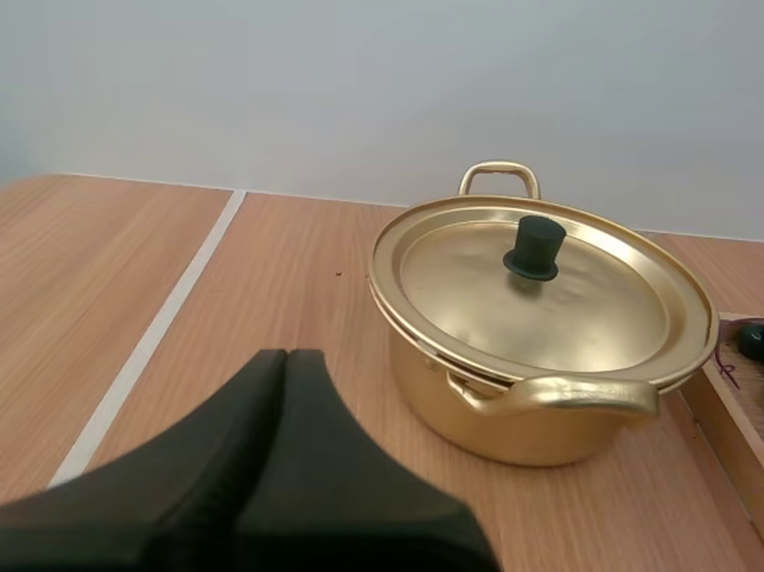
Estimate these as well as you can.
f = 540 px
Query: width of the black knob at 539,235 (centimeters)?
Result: About 2.0 cm, judging by the image.
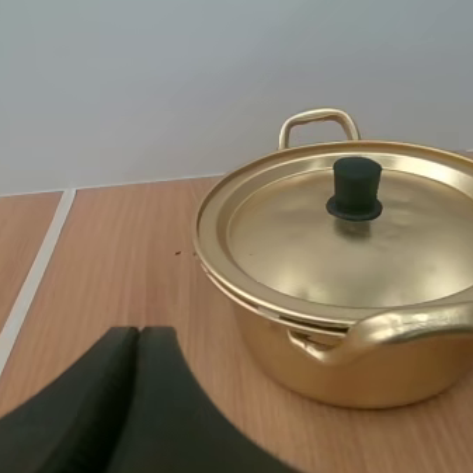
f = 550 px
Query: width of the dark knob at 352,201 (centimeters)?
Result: About 2.0 cm, judging by the image.
